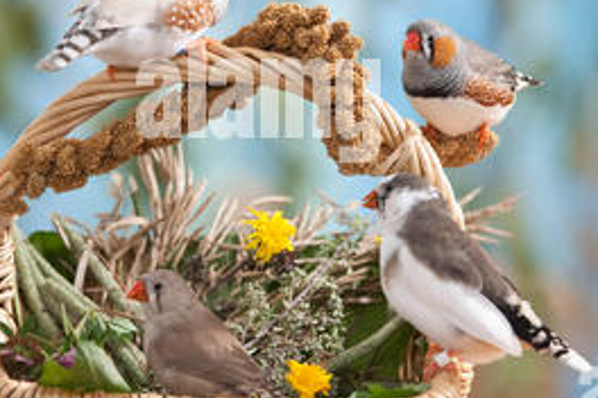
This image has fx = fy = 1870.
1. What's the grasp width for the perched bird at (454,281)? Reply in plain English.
The perched bird at (454,281) is approximately 4.1 centimeters in width.
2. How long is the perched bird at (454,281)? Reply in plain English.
The physical length of the perched bird at (454,281) comes to roughly 11.0 centimeters.
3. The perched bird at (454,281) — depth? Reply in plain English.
The perched bird at (454,281) is at a depth of 74.4 centimeters.
